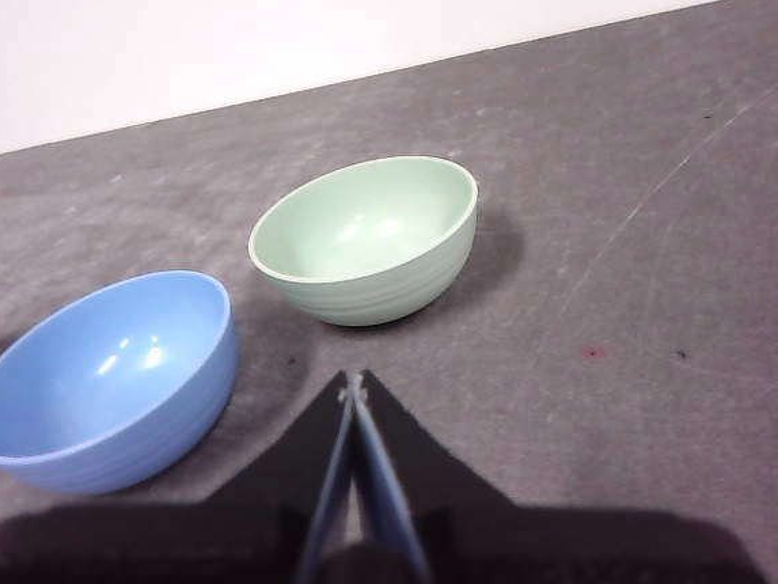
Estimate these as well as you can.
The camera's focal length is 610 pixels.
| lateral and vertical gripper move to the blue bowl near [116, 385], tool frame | 14cm to the left and 12cm down. |
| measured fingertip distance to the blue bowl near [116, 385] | 26cm. |
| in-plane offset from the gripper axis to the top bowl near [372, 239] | 1cm to the right and 6cm down. |
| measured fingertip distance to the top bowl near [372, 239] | 28cm. |
